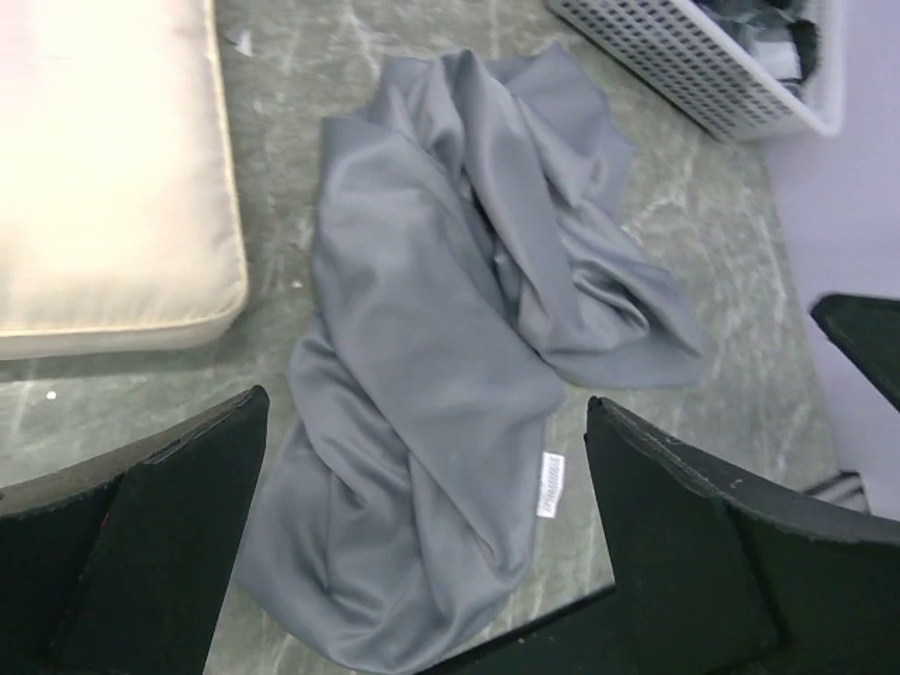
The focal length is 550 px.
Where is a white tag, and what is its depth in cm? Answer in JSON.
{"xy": [554, 463], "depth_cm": 42.2}
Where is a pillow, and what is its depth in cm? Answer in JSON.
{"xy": [123, 259], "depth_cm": 22.9}
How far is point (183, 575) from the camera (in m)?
0.10
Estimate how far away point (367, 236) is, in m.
0.34
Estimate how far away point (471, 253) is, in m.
0.38
